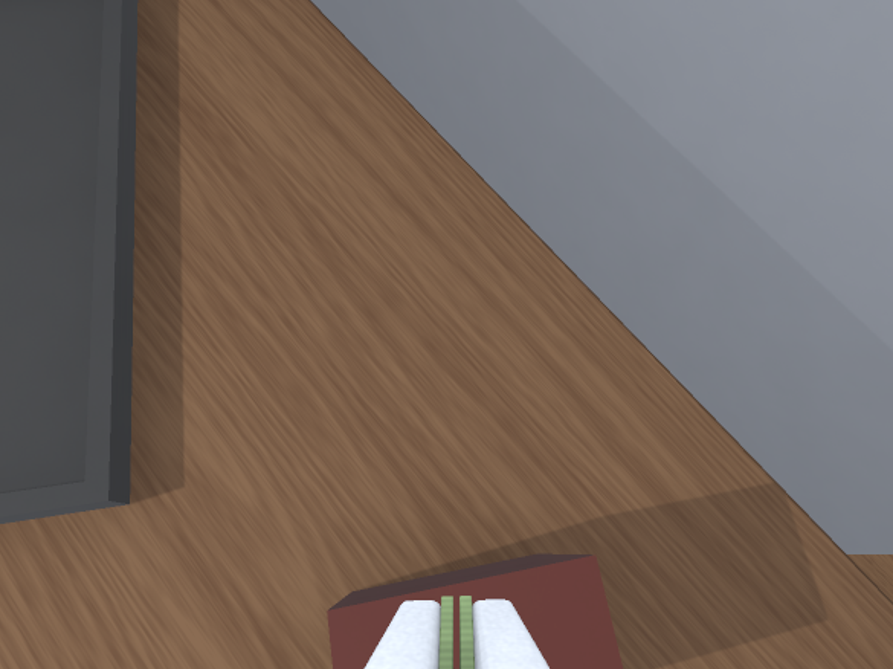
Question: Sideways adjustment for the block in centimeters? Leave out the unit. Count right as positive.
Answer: 1.9

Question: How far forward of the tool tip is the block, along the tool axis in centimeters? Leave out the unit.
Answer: 4.5

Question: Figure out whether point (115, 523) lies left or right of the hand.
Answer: left

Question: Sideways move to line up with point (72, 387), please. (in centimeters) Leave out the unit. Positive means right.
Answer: -13.2

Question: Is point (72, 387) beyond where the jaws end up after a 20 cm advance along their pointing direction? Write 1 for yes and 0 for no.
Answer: 0

